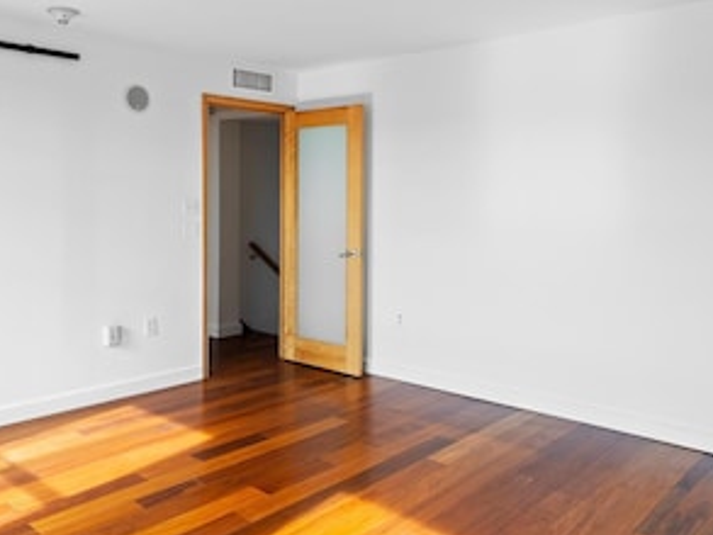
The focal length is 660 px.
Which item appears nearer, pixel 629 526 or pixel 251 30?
pixel 629 526

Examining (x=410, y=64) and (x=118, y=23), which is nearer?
(x=118, y=23)

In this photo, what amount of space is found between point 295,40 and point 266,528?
3.11 metres

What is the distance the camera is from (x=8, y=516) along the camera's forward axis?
291 centimetres

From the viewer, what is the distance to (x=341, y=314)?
5.46m

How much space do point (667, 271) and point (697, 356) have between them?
49cm

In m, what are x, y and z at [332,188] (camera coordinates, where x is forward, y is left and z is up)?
(5.42, 0.21, 0.68)

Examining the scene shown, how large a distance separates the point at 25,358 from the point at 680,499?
369 centimetres

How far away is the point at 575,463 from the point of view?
366 cm

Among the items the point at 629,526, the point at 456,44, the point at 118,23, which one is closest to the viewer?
the point at 629,526

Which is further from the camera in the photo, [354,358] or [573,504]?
[354,358]

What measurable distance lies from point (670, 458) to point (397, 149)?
8.93ft

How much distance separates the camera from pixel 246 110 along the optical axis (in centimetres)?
542

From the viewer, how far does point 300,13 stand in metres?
3.76

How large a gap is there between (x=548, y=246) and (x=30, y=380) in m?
3.42

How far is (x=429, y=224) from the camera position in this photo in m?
4.96

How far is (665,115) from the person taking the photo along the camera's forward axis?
383cm

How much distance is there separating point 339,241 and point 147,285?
5.18ft

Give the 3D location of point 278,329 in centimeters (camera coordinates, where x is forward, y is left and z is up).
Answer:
(642, 77, -57)

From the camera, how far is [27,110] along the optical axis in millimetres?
3907

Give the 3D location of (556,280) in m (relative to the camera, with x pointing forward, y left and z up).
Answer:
(4.36, -1.28, -0.06)

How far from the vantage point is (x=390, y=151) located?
201 inches

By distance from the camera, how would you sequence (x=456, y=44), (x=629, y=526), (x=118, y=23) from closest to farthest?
(x=629, y=526)
(x=118, y=23)
(x=456, y=44)
